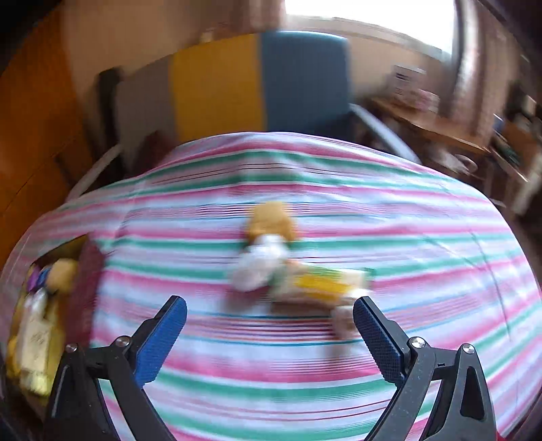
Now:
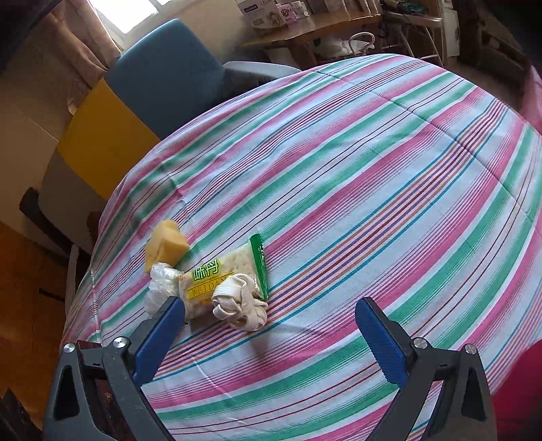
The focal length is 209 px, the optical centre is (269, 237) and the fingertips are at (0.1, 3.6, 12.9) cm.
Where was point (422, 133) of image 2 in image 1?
[480, 267]
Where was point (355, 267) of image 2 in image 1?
[424, 326]
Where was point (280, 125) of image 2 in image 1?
[400, 199]
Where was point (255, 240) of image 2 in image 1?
[364, 271]
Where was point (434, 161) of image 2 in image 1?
[479, 289]
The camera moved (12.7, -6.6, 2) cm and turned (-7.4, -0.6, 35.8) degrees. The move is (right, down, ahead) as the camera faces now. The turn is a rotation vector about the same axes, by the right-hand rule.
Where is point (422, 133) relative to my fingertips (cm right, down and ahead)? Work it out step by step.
In image 1: (480, 267)
Lens distortion: too large to triangulate
Depth ≈ 17.5 cm
Right of the camera ≈ 18.3 cm
Down from the camera ≈ -12.5 cm
From the fingertips = (right, down, depth) − fingertips = (18.3, -12.5, 17.5) − (0.1, 3.6, 12.9) = (18.2, -16.1, 4.6) cm
If I closed now, would that point be between the fingertips? no
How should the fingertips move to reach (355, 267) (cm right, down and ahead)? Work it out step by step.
In image 1: (424, 326)
Lens distortion: too large to triangulate
Depth ≈ 16.3 cm
Right of the camera ≈ 7.2 cm
Down from the camera ≈ 2.5 cm
From the fingertips = (right, down, depth) − fingertips = (7.2, 2.5, 16.3) − (0.1, 3.6, 12.9) = (7.1, -1.1, 3.4) cm
If I closed now, would that point be between the fingertips? no
